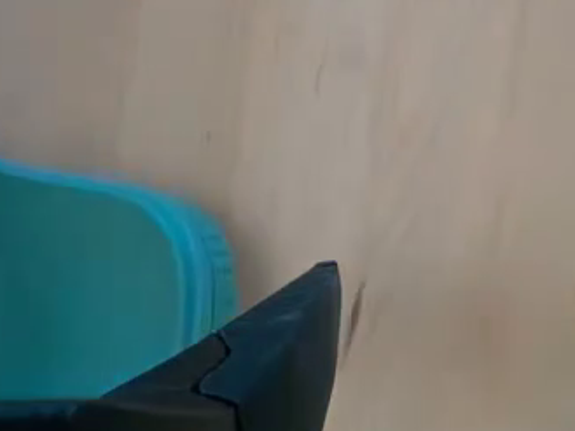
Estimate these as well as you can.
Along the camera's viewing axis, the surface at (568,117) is 0.163 m out.
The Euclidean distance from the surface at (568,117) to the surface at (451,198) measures 0.045 m.
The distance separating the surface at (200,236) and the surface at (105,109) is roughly 0.075 m.
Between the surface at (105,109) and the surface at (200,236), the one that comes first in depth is the surface at (200,236).
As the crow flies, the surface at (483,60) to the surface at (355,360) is 0.106 m.
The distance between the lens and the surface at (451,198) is 0.175 m.
